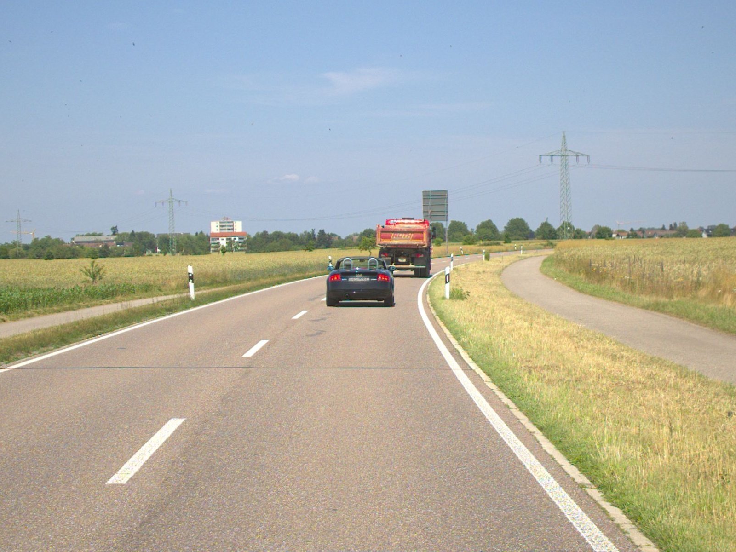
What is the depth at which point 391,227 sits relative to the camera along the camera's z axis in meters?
78.0

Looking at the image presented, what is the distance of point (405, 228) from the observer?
7793cm

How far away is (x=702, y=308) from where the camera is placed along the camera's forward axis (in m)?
40.8

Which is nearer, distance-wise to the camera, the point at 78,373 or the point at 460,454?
the point at 460,454

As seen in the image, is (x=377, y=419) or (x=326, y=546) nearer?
(x=326, y=546)

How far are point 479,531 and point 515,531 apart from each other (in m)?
0.20

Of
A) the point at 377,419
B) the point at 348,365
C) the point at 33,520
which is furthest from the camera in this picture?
the point at 348,365

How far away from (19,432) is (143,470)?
2594 millimetres

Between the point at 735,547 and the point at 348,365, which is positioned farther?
the point at 348,365

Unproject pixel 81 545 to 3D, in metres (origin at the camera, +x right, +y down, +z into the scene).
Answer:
(-1.47, 1.38, 8.10)

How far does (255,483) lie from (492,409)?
5320 millimetres

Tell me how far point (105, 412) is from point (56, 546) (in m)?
6.61

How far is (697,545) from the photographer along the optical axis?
26.5 feet

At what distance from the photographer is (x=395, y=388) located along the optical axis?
1729 centimetres

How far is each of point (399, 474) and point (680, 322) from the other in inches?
1071

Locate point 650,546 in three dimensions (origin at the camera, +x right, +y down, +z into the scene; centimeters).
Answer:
(149, 142, 835)

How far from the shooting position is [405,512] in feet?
30.6

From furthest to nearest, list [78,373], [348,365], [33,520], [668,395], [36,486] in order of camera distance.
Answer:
1. [348,365]
2. [78,373]
3. [668,395]
4. [36,486]
5. [33,520]

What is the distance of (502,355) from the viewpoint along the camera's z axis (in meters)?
21.7

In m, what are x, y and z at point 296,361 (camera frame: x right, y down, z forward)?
(-0.96, 1.14, 21.11)

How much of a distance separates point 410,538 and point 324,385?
921cm

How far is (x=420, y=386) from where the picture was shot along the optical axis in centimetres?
1750

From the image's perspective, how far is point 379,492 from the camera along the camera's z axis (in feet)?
32.6
